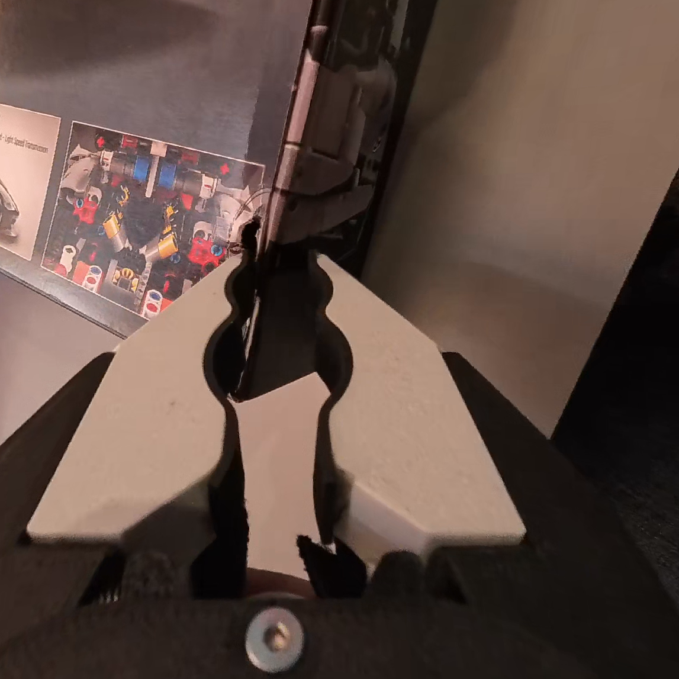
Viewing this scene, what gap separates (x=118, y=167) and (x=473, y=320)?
13.8cm

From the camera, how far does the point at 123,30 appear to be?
0.480 ft

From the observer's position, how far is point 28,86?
17.0cm

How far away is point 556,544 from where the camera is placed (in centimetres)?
6.8

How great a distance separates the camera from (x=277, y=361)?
15.6 centimetres

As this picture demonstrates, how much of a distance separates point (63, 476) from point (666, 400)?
23.3 centimetres

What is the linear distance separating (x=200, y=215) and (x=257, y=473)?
13.6 centimetres

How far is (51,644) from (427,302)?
0.156 meters

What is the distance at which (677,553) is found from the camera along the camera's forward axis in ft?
0.667

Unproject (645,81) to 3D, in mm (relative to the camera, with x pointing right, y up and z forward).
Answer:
(87, 76, 147)

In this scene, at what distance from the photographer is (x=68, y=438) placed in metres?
0.072

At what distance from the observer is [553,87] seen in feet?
0.512

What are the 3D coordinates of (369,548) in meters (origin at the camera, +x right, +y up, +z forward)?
(0.003, -0.030, 0.074)

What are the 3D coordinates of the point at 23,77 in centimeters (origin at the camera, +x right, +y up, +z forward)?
(-12.9, 10.7, 17.1)

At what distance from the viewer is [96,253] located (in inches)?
6.47

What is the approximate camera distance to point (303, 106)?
0.122 meters
